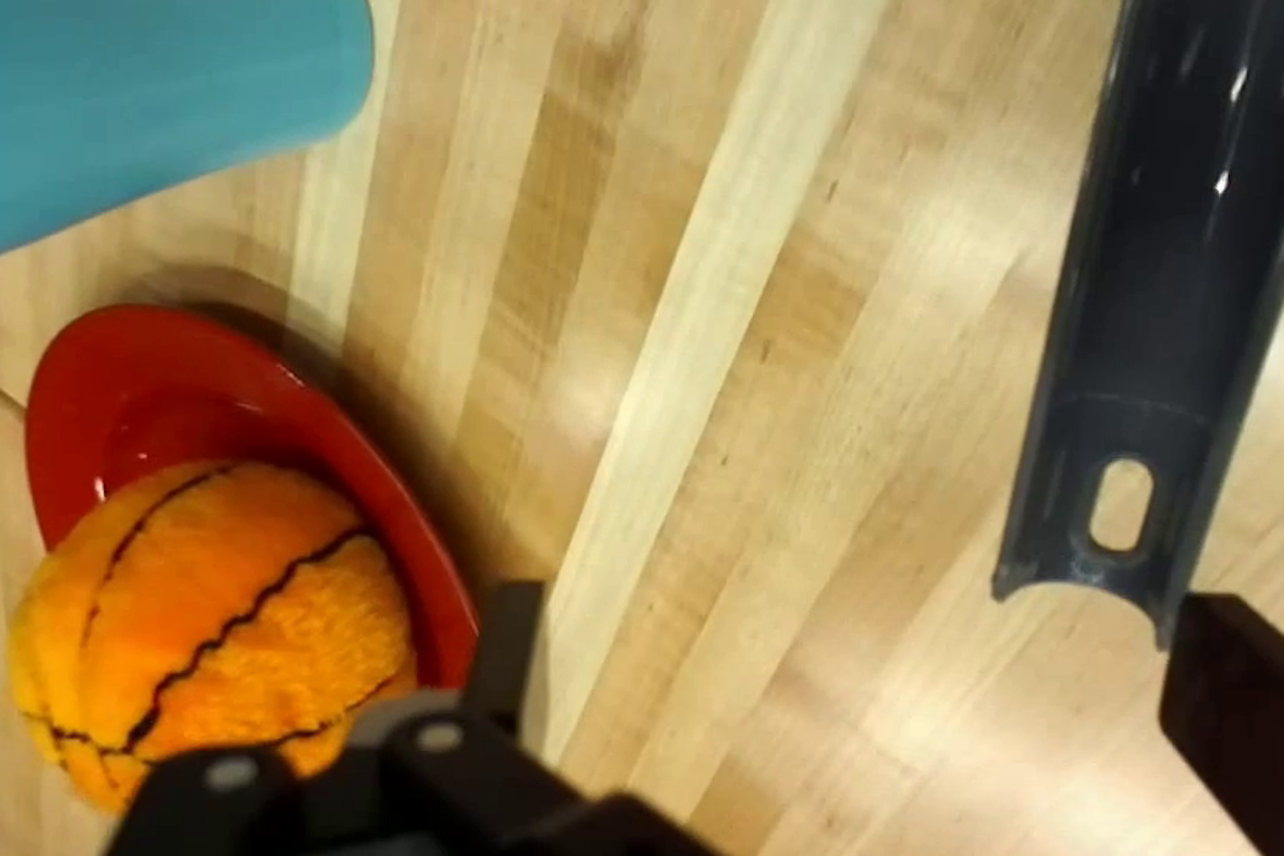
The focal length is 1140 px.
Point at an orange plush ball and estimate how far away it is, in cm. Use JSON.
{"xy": [214, 616], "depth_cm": 35.6}
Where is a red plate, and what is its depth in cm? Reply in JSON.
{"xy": [166, 392], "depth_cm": 43.2}
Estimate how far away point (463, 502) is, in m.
0.39
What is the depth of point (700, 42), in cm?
28.0
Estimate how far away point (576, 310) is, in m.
0.33
